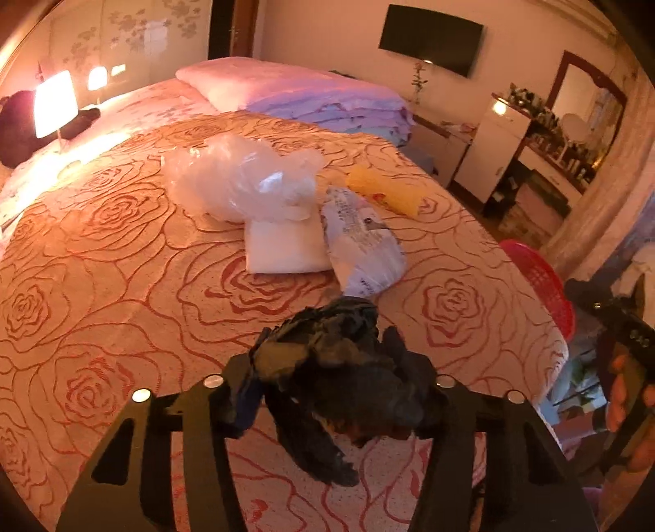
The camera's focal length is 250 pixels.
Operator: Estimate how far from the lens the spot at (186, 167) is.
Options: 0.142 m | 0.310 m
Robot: 0.142 m
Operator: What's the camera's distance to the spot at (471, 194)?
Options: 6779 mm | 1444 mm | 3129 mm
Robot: 1444 mm
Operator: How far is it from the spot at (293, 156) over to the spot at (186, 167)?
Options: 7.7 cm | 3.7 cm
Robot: 7.7 cm
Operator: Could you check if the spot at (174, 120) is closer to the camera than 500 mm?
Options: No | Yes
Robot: No
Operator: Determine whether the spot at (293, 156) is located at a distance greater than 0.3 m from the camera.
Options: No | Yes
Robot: No
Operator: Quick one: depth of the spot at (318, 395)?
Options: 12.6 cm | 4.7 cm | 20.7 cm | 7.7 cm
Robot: 7.7 cm
